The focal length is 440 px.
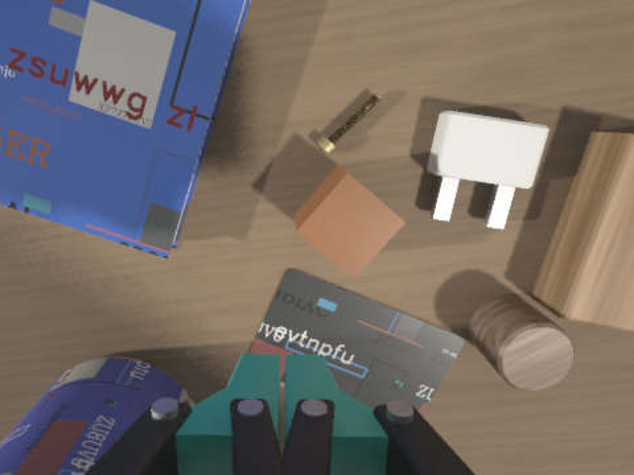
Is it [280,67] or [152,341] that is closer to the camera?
[280,67]

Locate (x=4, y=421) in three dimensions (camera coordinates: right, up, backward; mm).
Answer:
(-147, -87, -196)

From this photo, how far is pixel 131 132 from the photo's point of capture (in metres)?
0.154

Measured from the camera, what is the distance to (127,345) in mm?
191

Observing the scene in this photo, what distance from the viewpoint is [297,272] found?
187mm

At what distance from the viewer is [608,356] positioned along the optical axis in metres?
0.209

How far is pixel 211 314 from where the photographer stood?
19.0 cm

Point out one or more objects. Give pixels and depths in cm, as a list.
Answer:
- cube [346,222]: 15.6 cm
- bolt [348,124]: 16.9 cm
- cylinder [522,343]: 17.2 cm
- plug [484,160]: 16.8 cm
- block [626,234]: 16.9 cm
- card [357,342]: 19.8 cm

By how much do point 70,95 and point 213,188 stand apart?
60 millimetres

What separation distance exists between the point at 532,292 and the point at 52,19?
21.2 cm

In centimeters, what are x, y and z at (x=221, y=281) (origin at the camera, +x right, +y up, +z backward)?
(-4.1, -1.9, -18.6)

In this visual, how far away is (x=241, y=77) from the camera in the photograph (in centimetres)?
16.6

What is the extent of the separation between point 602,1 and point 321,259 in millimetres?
140

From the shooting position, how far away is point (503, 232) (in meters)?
0.190

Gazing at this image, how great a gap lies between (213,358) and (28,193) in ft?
0.332

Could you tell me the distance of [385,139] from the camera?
0.176 metres
